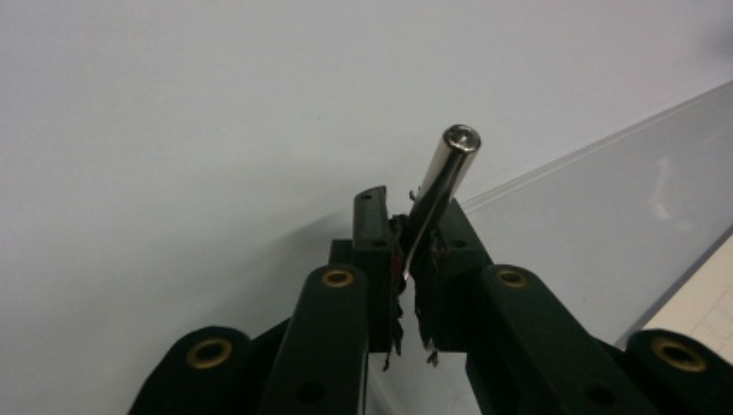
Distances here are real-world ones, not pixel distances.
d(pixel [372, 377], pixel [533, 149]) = 11.7 centimetres
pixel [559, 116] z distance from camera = 17.6 centimetres
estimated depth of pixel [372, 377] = 9.9 centimetres
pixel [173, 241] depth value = 11.3 centimetres
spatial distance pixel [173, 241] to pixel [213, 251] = 1.2 centimetres
